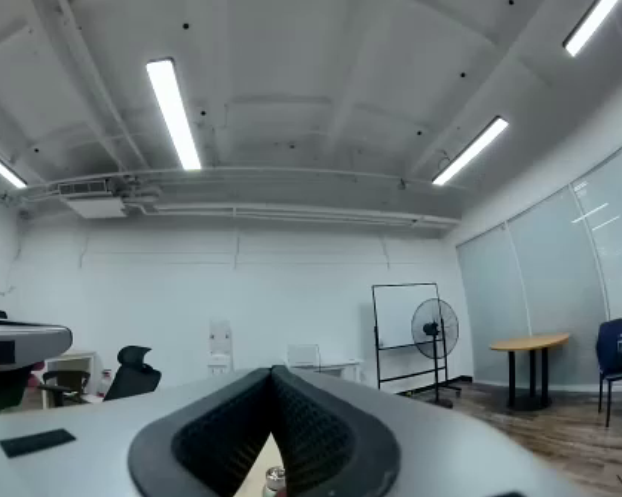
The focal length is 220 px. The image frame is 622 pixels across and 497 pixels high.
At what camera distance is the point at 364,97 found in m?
2.542

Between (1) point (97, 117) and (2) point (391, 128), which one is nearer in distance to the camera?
(1) point (97, 117)

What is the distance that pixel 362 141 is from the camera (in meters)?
3.256

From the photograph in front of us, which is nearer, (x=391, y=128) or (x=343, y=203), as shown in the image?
(x=391, y=128)

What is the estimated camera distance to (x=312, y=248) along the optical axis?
3434 millimetres

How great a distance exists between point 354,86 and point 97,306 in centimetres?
437.0

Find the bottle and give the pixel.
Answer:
(275, 490)

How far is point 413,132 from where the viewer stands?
3.089 m

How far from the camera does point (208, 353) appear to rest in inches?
98.18

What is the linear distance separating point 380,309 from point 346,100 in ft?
8.796

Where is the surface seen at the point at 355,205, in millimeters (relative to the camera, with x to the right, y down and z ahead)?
(735, -702, 3681)

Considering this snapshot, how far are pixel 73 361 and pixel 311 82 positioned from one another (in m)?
4.532

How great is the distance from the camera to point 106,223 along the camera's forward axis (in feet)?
8.912

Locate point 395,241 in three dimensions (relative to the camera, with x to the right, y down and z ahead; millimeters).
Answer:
(1468, -132, 3868)

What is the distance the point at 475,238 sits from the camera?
3.470 meters

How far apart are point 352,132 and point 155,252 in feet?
11.050

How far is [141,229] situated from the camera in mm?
2850

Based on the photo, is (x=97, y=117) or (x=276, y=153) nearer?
(x=97, y=117)
